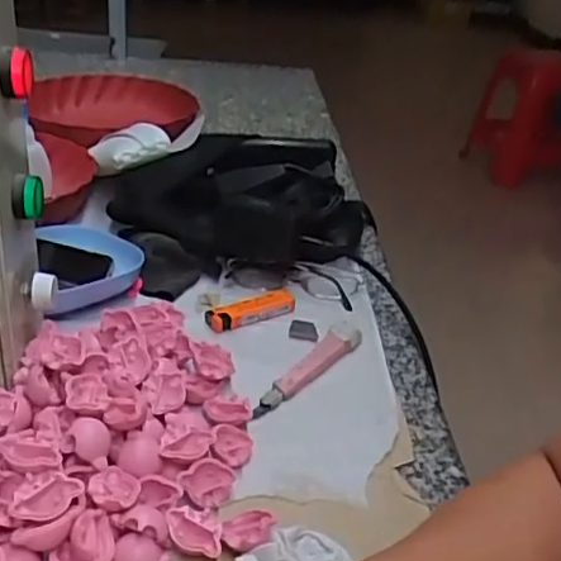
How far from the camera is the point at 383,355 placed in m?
0.584

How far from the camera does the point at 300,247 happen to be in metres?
0.669

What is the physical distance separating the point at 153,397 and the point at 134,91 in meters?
0.766

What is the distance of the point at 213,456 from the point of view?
449 millimetres

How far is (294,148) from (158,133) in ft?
0.496

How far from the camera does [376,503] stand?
1.472ft

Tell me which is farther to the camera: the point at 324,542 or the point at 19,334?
the point at 19,334

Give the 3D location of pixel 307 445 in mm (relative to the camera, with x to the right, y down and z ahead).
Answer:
(18, 111, 487)

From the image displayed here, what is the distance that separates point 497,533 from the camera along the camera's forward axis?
350 mm

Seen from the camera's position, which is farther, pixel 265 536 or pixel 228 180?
pixel 228 180

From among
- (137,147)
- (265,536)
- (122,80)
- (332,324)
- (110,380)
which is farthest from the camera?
(122,80)

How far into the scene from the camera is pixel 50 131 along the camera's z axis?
854 millimetres

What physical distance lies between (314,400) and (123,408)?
5.84 inches

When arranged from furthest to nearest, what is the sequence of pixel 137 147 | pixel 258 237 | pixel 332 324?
pixel 137 147
pixel 258 237
pixel 332 324

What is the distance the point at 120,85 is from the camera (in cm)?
111.9

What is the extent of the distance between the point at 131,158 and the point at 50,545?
463 millimetres

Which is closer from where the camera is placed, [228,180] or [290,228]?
[290,228]

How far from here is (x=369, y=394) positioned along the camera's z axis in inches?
21.33

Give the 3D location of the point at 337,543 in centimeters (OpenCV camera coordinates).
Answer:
(3.3, 15.0, 40.8)

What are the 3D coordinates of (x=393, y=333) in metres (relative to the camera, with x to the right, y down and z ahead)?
(0.096, 0.046, 0.622)

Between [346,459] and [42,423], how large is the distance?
197 millimetres

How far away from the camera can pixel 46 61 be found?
1560 mm

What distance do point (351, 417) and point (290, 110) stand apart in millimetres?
774
